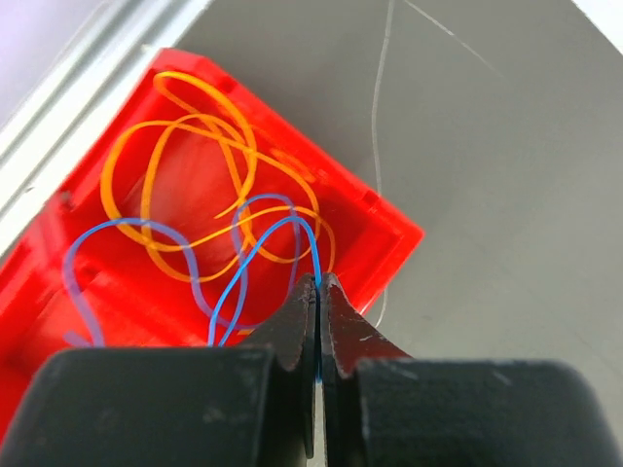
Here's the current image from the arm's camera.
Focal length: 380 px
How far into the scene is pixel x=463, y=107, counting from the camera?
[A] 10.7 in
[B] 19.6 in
[A]
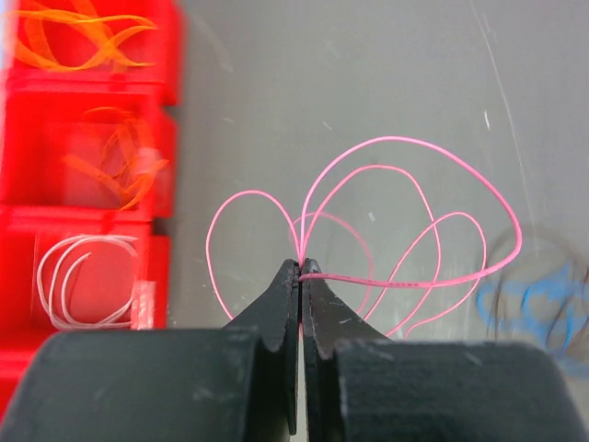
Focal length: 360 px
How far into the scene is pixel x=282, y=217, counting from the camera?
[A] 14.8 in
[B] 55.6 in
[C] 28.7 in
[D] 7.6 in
[A]
